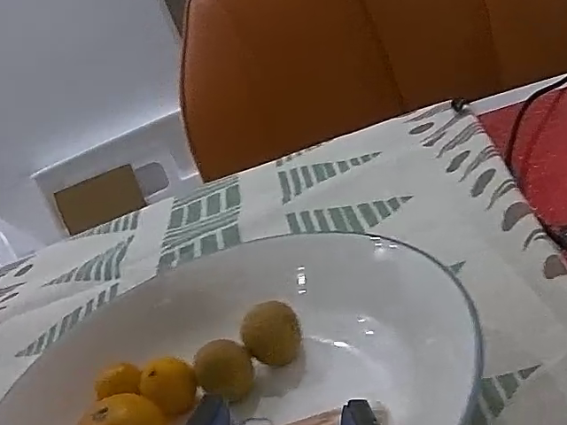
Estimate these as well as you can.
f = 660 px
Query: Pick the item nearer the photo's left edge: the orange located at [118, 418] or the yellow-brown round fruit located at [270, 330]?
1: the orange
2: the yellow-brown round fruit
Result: 1: the orange
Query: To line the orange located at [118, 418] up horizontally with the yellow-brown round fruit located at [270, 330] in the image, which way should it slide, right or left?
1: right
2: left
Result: 1: right
